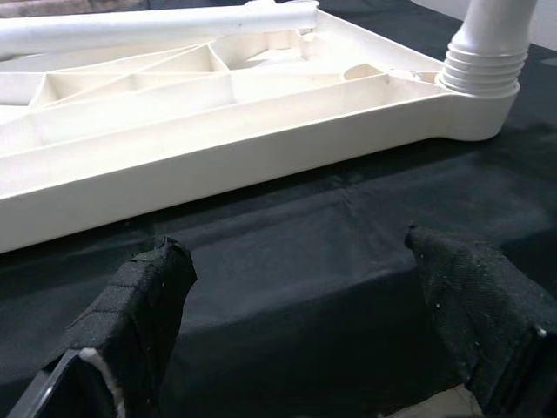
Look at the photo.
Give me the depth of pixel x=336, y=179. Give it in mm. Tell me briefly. Along the camera's viewing axis, pixel x=336, y=179 is 235 mm out.
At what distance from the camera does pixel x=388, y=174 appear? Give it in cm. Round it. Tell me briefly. In camera coordinates, pixel x=388, y=174 has a depth of 24 cm.
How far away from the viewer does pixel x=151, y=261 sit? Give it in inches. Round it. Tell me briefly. The distance between the lens and pixel x=151, y=261 is 3 in.
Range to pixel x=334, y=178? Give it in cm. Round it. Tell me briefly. Relative to the camera, pixel x=334, y=178 sits at a depth of 24 cm.
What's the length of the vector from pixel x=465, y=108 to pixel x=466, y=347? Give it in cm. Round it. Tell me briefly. The Euclidean distance from pixel x=465, y=108 to pixel x=466, y=347 measures 22 cm.
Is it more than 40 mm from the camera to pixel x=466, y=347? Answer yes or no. Yes
